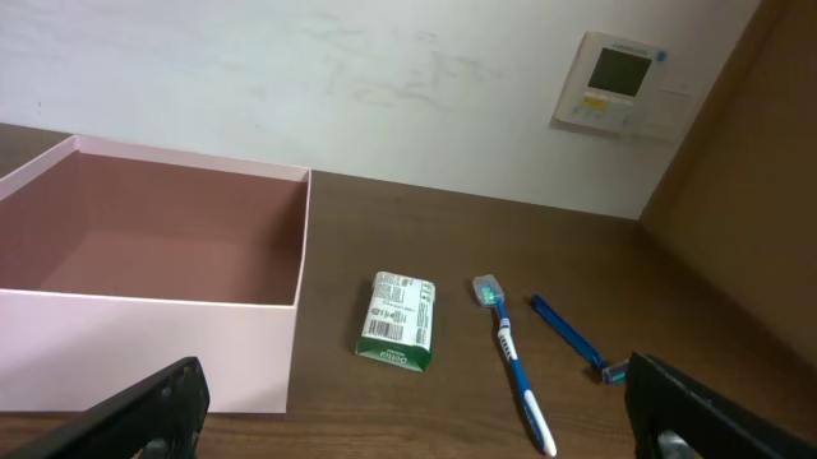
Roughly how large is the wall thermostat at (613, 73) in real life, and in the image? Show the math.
Actual span ≈ 12.5 cm
Opposite edges: (600, 128), (623, 38)
Span in the image = √((623 − 600)² + (128 − 38)²) = 93 px
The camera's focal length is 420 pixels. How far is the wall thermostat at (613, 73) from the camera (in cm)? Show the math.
Depth = focal length × actual span / span in the image = 420 × 12.5 / 93 = 56.5 cm
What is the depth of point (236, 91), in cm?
54.8
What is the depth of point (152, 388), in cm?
7.7
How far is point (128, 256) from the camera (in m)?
0.36
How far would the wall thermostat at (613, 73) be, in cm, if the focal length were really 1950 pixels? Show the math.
Depth = focal length × actual span / span in the image = 1950 × 12.5 / 93 = 262.1 cm
